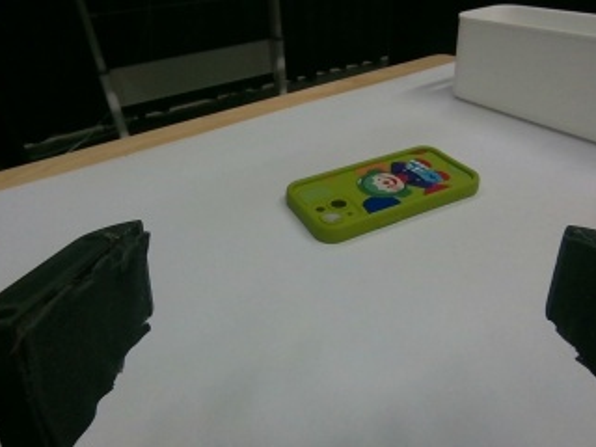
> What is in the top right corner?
A white open-topped box
> What's the range from the camera to the white tray seen at (583, 79), in centimetres?
Approx. 36.6 cm.
> Tell me how far into the scene the spot at pixel (110, 183) sits, measured from the camera. In centimetres, please.
Approx. 37.5 cm.
> how far between the spot at pixel (110, 183) and the spot at pixel (62, 334)
In centimetres, please.
Approx. 34.5 cm.
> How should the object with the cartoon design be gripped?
Grip it gently across its narrow width, by the raised side edges.
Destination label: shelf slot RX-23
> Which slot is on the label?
The label says slot RX-23.
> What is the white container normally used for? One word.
Storage
